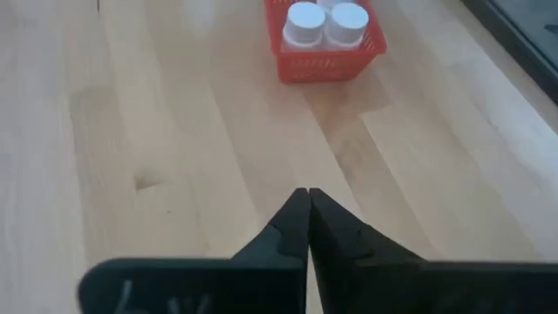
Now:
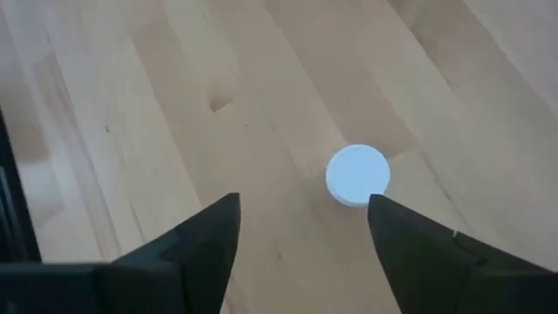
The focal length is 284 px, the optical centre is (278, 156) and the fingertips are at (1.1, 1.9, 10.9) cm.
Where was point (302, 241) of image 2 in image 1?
out of view
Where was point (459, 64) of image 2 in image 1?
[369, 192]
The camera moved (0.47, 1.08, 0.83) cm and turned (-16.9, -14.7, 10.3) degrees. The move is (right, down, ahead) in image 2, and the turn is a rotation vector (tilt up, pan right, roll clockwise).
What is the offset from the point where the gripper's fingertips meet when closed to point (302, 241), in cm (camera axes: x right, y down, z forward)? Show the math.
Same point in image 1: out of view, so can't triangulate
Estimated depth: about 23.8 cm
Right of the camera = (x - centre x) * depth / focal length = (302 - 278) * 23.8 / 284 = 2.0 cm
Down from the camera = (y - centre y) * depth / focal length = (241 - 156) * 23.8 / 284 = 7.1 cm
From the fingertips = (right, down, depth) - fingertips = (2.0, 7.1, 23.8) - (1.1, 1.9, 10.9) = (0.9, 5.2, 12.9) cm
Between the fingers? no
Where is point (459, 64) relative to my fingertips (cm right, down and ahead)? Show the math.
Same point in image 1: (369, 192)
Lens distortion: small
With the camera's turn undone = (369, 192) rotated by (16.9, 14.7, -10.3) degrees = (459, 80)
Parallax in y = 80 - 64 = 16 px
Pixels from centre = 80 - 156 = -76 px
Depth = (focal length * move down - pixels from centre * move ahead) / parallax = (284 * 1.08 - (-76) * 0.83) / 16 = (306.72 - (-63.08)) / 16 = 369.8 / 16 = 23.1 cm
Right of the camera: about 14.9 cm
Down from the camera: about -7.5 cm
From the fingertips = (right, down, depth) - fingertips = (14.9, -7.5, 23.1) - (1.1, 1.9, 10.9) = (13.8, -9.4, 12.2) cm
Between the fingers? no
